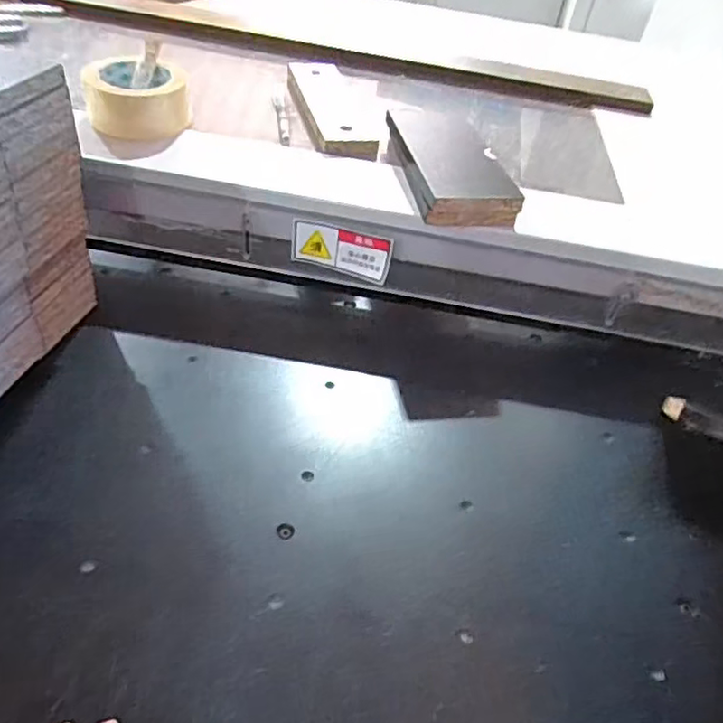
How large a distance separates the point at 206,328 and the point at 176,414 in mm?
188

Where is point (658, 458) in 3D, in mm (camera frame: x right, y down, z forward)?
(266, 87, 560)

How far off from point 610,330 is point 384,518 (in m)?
0.33

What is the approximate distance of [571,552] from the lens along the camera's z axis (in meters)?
0.48

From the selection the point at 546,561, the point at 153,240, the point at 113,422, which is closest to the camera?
the point at 546,561

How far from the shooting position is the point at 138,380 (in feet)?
1.84

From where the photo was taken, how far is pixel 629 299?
618 mm

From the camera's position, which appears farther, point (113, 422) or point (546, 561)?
point (113, 422)

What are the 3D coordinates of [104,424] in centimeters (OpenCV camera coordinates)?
(-21.6, 5.3, 52.4)

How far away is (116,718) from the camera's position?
36.0 cm

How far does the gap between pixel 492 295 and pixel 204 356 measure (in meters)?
0.29

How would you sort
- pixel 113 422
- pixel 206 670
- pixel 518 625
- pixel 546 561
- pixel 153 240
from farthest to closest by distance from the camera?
1. pixel 153 240
2. pixel 113 422
3. pixel 546 561
4. pixel 518 625
5. pixel 206 670

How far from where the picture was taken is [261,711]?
0.37m

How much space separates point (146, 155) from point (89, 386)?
0.25 metres

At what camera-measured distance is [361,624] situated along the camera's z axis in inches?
16.47

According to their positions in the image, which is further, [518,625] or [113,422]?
[113,422]

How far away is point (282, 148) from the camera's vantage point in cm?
67.7

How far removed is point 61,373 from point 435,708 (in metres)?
0.41

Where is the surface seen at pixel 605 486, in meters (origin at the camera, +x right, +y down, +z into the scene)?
(0.208, 0.107, 0.533)

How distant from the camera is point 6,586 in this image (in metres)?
0.41

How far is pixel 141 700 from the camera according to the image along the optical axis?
371 millimetres

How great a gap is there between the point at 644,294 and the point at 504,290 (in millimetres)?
135

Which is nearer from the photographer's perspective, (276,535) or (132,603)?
(132,603)
